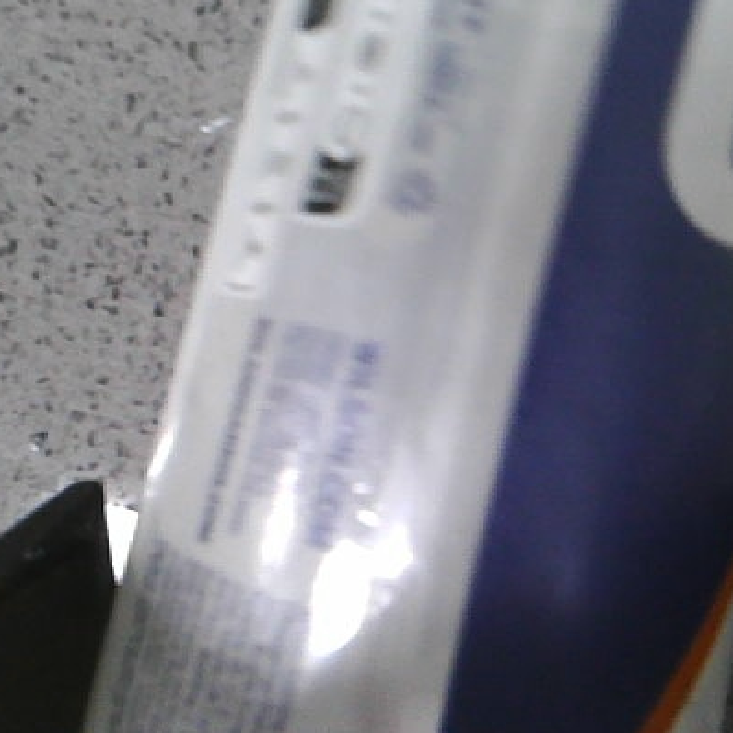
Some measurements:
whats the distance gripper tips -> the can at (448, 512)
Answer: 3.9 cm
